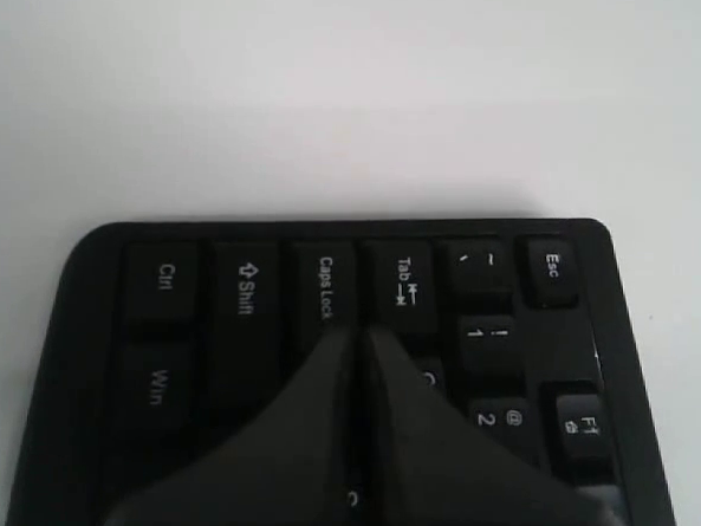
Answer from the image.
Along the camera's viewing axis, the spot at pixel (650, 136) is 0.189 meters out.
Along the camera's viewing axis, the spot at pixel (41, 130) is 0.163 meters out.
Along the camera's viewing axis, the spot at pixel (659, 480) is 0.135 meters out.
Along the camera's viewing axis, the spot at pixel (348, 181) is 0.170 meters out.
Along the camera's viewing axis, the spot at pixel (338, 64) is 0.183 meters out.
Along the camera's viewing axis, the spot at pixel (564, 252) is 0.149 meters out.
